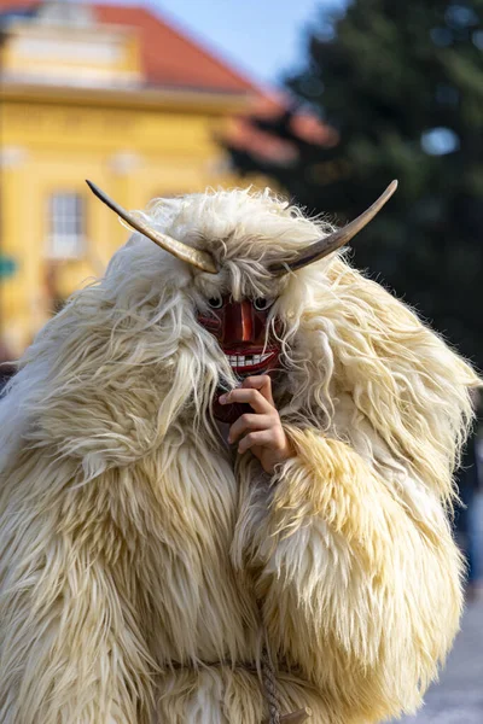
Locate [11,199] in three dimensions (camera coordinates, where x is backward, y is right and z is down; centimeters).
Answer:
(-2708, -519, -367)

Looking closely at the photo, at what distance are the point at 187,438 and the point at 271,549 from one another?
24cm

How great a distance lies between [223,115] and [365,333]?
2771 cm

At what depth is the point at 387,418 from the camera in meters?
2.02

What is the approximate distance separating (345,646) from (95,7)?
33727 millimetres

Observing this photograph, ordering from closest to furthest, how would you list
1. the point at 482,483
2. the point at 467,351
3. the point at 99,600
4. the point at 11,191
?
the point at 99,600 → the point at 482,483 → the point at 467,351 → the point at 11,191

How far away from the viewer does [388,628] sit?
193cm

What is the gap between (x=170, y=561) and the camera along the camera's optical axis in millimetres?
1965

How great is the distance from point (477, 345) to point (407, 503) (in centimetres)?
1228

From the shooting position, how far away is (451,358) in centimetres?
209

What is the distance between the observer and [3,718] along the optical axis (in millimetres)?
1939

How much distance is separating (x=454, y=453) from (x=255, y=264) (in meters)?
0.49

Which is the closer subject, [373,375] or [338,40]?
[373,375]

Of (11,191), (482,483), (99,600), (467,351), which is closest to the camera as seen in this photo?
(99,600)

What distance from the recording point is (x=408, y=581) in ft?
6.45

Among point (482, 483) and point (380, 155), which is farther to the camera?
point (380, 155)

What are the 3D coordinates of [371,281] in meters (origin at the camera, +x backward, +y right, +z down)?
(-2.12, 0.23, -0.14)

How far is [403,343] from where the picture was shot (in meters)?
2.07

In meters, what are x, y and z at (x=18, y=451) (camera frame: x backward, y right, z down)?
(-2.03, -0.38, 0.15)

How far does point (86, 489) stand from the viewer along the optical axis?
1.97 m

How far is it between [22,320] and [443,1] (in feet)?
48.8

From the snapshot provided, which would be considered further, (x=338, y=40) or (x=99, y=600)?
(x=338, y=40)

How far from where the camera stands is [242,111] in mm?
28984
